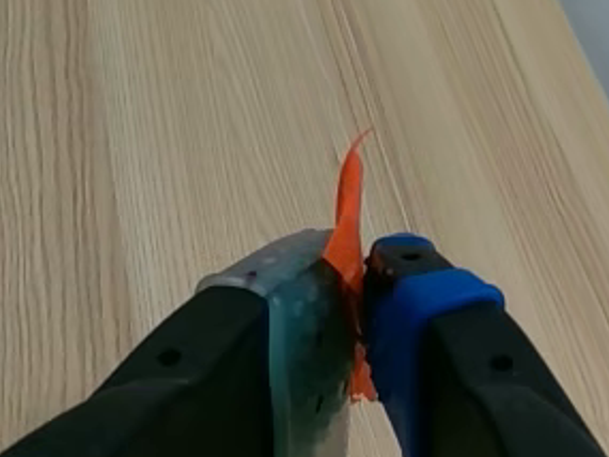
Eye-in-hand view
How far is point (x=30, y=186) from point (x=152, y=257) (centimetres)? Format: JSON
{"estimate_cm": 7.5}
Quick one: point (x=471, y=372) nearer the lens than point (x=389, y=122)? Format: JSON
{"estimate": true}
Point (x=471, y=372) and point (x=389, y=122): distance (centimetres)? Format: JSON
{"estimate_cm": 49.3}
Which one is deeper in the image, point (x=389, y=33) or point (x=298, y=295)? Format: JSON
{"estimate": "point (x=389, y=33)"}
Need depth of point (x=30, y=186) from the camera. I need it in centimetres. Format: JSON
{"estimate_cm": 47.8}
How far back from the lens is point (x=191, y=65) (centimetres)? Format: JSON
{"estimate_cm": 55.4}
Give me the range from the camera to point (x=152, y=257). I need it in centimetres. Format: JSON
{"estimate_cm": 47.3}
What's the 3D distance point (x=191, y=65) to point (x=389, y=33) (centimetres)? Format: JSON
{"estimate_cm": 15.4}
